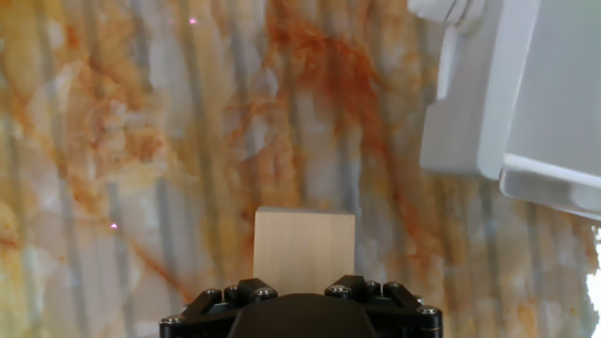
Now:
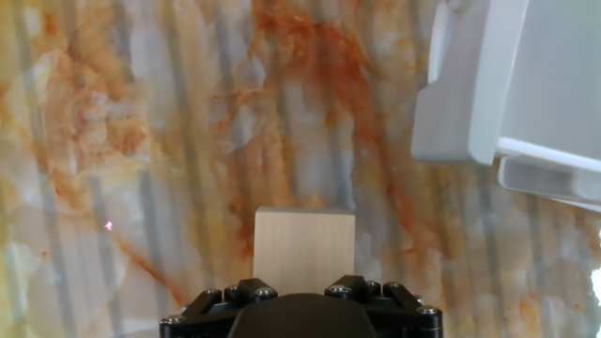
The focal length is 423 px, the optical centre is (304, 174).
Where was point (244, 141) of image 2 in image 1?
[256, 149]
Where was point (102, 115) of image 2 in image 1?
[121, 123]
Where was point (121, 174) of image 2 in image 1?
[138, 180]
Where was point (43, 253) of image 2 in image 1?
[60, 258]
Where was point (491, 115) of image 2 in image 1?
[499, 131]
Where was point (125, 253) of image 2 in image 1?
[140, 257]
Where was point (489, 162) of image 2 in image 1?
[496, 177]
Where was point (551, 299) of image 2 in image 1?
[548, 303]
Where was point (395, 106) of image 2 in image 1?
[401, 118]
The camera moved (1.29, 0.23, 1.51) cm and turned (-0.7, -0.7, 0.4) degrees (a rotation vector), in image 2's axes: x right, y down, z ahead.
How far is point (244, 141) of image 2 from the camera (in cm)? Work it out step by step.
In image 1: (256, 149)
Lens distortion: small
Without the rotation = (256, 149) rotated by (0.7, 0.7, -0.4) degrees = (261, 144)
Parallax in x = 261 - 244 = 17 px
Pixels from centre = 261 - 304 = -43 px
Depth = (focal length * move right - pixels from centre * move ahead) / parallax = (423 * 1.29 - (-43) * 1.51) / 17 = (545.67 - (-64.93)) / 17 = 610.6 / 17 = 35.9 cm
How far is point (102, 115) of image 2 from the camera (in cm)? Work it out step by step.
In image 1: (121, 123)
Lens distortion: small
Without the rotation = (121, 123) rotated by (0.7, 0.7, -0.4) degrees = (126, 119)
Parallax in x = 126 - 102 = 24 px
Pixels from centre = 126 - 304 = -178 px
Depth = (focal length * move right - pixels from centre * move ahead) / parallax = (423 * 1.29 - (-178) * 1.51) / 24 = (545.67 - (-268.78)) / 24 = 814.45 / 24 = 33.9 cm
